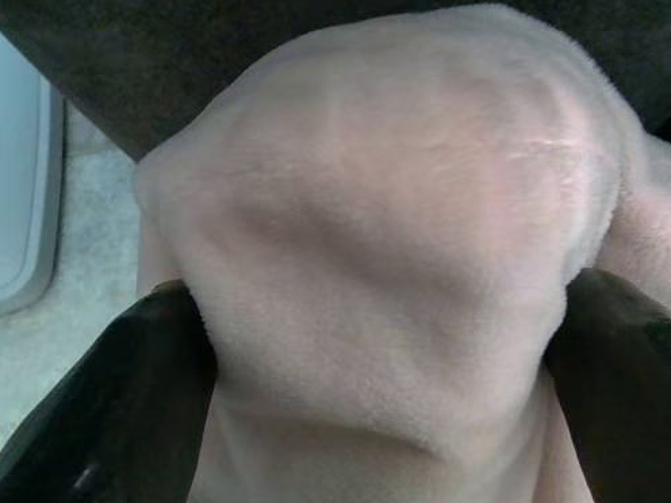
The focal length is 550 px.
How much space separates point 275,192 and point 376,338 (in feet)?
0.08

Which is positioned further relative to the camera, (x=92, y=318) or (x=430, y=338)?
(x=92, y=318)

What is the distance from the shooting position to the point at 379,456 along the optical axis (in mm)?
79

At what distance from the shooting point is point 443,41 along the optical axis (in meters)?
0.08

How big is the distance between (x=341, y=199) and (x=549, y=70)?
1.35 inches

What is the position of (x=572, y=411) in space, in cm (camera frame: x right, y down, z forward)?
(3.5, 2.4, 8.1)

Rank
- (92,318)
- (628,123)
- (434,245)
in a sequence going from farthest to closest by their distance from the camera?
(92,318) > (628,123) > (434,245)

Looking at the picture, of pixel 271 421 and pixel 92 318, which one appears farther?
pixel 92 318

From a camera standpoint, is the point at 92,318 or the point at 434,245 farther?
the point at 92,318

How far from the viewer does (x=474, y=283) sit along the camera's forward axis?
6.8cm

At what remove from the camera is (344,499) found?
8.5 centimetres

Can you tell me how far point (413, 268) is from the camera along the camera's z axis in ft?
0.23

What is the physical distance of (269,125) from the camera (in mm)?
73

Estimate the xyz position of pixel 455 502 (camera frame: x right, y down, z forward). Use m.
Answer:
(0.018, 0.038, 0.083)

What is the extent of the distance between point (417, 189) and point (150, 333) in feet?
0.13

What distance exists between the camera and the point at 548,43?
0.269 feet

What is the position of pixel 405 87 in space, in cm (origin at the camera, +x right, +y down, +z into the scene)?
(0.9, -2.2, 7.2)

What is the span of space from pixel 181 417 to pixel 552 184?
0.188 ft

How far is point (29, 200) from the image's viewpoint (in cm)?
35.7

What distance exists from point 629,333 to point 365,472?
1.64 inches

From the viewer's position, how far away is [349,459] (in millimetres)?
82

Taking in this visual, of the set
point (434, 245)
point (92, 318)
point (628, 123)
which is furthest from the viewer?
point (92, 318)

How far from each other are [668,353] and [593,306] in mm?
12
